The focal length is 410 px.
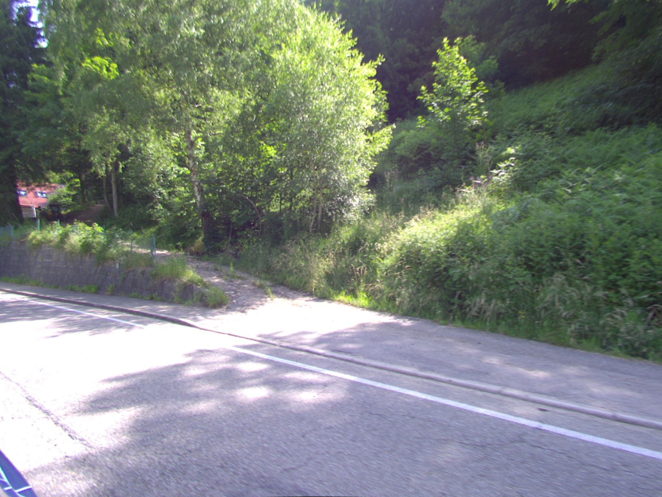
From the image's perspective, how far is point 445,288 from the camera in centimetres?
939

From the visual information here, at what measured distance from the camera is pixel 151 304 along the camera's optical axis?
1138 cm

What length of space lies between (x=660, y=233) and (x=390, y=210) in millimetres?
9597

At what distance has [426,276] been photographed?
9.84 metres

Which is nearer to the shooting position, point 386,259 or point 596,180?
point 596,180

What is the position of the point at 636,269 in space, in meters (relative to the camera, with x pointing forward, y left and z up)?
(6.72, -4.84, -0.32)

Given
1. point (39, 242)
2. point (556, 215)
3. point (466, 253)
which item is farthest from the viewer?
point (39, 242)

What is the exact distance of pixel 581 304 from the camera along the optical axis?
6.95 metres

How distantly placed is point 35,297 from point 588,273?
1731 cm

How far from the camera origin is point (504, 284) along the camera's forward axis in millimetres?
8494

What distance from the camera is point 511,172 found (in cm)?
1498

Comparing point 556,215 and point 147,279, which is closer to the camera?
point 556,215

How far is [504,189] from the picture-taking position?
48.4ft

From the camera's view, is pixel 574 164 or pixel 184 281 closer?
pixel 184 281

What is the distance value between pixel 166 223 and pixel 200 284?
449 inches

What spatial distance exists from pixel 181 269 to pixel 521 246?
9114 millimetres

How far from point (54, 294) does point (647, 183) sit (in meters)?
18.4

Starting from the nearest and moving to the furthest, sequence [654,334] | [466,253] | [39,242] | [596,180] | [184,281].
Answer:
[654,334]
[466,253]
[596,180]
[184,281]
[39,242]

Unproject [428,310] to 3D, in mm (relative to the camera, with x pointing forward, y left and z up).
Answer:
(8999, -2089, -1295)

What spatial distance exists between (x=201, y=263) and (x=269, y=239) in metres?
2.84

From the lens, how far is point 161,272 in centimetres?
1279

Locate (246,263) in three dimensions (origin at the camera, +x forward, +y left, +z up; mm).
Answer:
(15248, 3157, -550)

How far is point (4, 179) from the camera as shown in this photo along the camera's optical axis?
30.9 m
